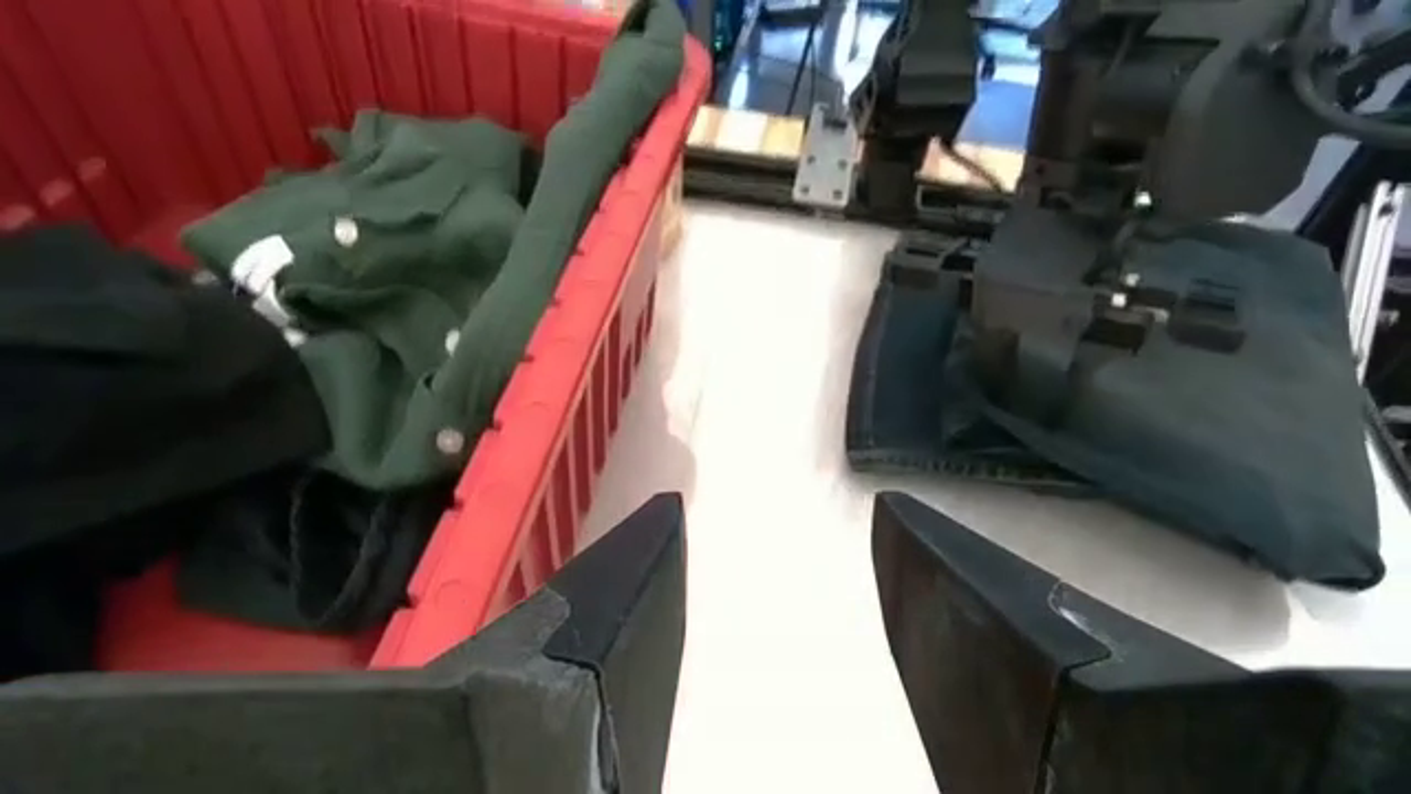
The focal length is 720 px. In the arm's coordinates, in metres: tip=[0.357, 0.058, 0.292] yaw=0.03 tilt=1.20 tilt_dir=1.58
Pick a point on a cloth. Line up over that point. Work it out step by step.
Cloth: pixel (1213, 440)
Spot straight below the gripper: below the picture
Offset right in the picture ≈ 0.293 m
Offset up in the picture ≈ 0.230 m
Picture right, in the arm's axes = (cos(yaw), sin(yaw)) = (cos(0.03), sin(0.03)) = (1.000, 0.030)
Picture up, in the arm's axes = (-sin(yaw), cos(yaw)) = (-0.030, 1.000)
Move = offset right × picture right + offset up × picture up = 0.293 × (1.000, 0.030) + 0.230 × (-0.030, 1.000) = (0.286, 0.239) m
Goal = tip + move = (0.357, 0.058) + (0.286, 0.239) = (0.643, 0.297) m
Length of the move = √(0.286² + 0.239²) = 0.373 m
Lined up before the move (within 0.02 m)? 0.373 ≥ 0.02, so no
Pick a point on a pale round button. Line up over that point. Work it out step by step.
Pale round button: pixel (345, 228)
Spot straight below the gripper: below the picture
Offset right in the picture ≈ -0.189 m
Offset up in the picture ≈ 0.250 m
Picture right, in the arm's axes = (cos(yaw), sin(yaw)) = (cos(0.03), sin(0.03)) = (1.000, 0.030)
Picture up, in the arm's axes = (-sin(yaw), cos(yaw)) = (-0.030, 1.000)
Move = offset right × picture right + offset up × picture up = -0.189 × (1.000, 0.030) + 0.250 × (-0.030, 1.000) = (-0.197, 0.244) m
Goal = tip + move = (0.357, 0.058) + (-0.197, 0.244) = (0.160, 0.302) m
Length of the move = √((-0.197)² + 0.244²) = 0.314 m
Lined up before the move (within 0.02 m)? 0.314 ≥ 0.02, so no
